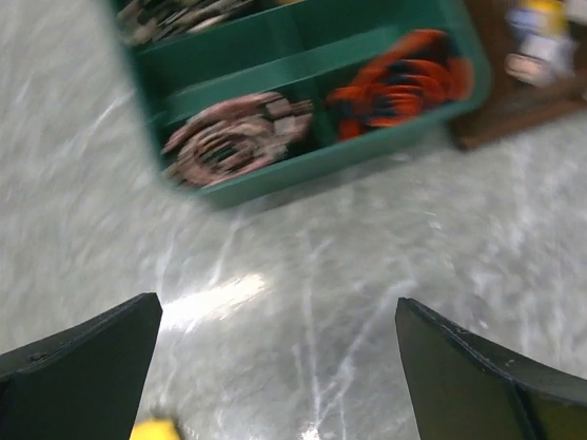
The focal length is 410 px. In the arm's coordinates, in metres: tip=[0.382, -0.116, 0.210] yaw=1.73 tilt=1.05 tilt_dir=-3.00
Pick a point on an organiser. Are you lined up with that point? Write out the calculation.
Organiser: pixel (300, 50)
Going straight down, the gripper lands at: (279, 317)
Error right in the picture ~ 0.014 m
Error up in the picture ~ 0.232 m
Picture right, in the arm's axes = (cos(yaw), sin(yaw)) = (cos(1.73), sin(1.73)) = (-0.159, 0.987)
Picture up, in the arm's axes = (-sin(yaw), cos(yaw)) = (-0.987, -0.159)
Move = error right * picture right + error up * picture up = 0.014 * (-0.159, 0.987) + 0.232 * (-0.987, -0.159) = (-0.231, -0.023) m
Goal = tip + move = (0.382, -0.116) + (-0.231, -0.023) = (0.151, -0.139) m
Length of the move = sqrt((-0.231)**2 + (-0.023)**2) = 0.232 m
Lined up (within 0.02 m)? 0.232 >= 0.02, so no
